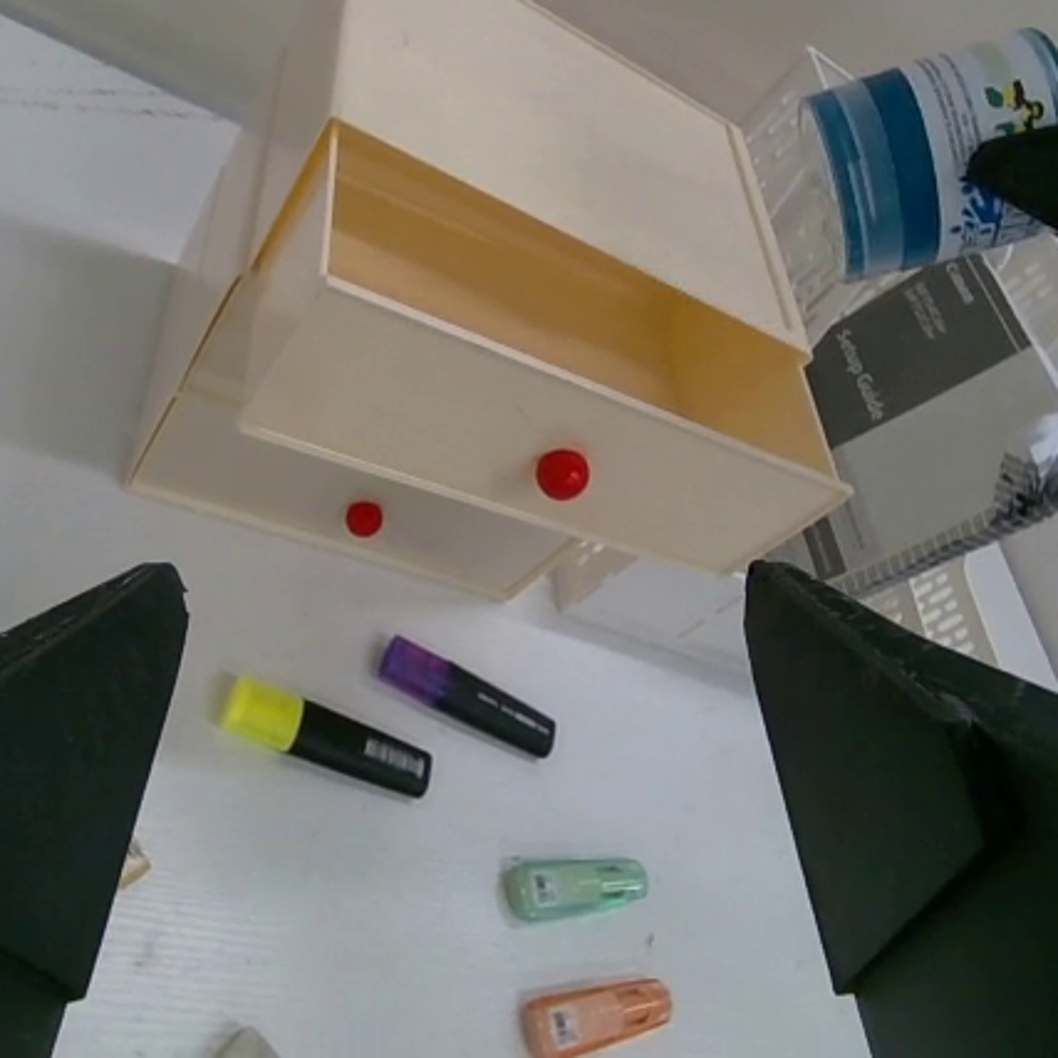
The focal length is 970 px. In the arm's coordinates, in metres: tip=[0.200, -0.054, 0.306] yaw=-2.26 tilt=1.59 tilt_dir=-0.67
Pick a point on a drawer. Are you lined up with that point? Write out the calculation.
Drawer: at (204, 464)
Going straight down, the gripper lands at: (32, 985)
Error right in the image ≈ 0.006 m
Error up in the image ≈ 0.220 m
Image right, in the arm's axes = (cos(yaw), sin(yaw)) = (cos(-2.26), sin(-2.26)) = (-0.636, -0.772)
Image up, in the arm's axes = (-sin(yaw), cos(yaw)) = (0.772, -0.636)
Move = error right * image right + error up * image up = 0.006 * (-0.636, -0.772) + 0.220 * (0.772, -0.636) = (0.166, -0.145) m
Target = tip + move = (0.200, -0.054) + (0.166, -0.145) = (0.366, -0.199) m
Length of the move = sqrt(0.166^2 + (-0.145)^2) = 0.220 m
Lined up (within 0.02 m)? 0.220 >= 0.02, so no
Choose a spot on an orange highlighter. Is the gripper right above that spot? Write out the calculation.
Orange highlighter: at (590, 1019)
Going straight down, the gripper lands at: (32, 985)
Error right in the image ≈ 0.243 m
Error up in the image ≈ 0.012 m, ignoring height (the point only appears below the landing spot because of the viewpoint)
Image right, in the arm's axes = (cos(yaw), sin(yaw)) = (cos(-2.26), sin(-2.26)) = (-0.636, -0.772)
Image up, in the arm's axes = (-sin(yaw), cos(yaw)) = (0.772, -0.636)
Move = error right * image right + error up * image up = 0.243 * (-0.636, -0.772) + 0.012 * (0.772, -0.636) = (-0.145, -0.195) m
Target = tip + move = (0.200, -0.054) + (-0.145, -0.195) = (0.055, -0.249) m
Length of the move = sqrt((-0.145)^2 + (-0.195)^2) = 0.243 m
Lined up (within 0.02 m)? 0.243 >= 0.02, so no
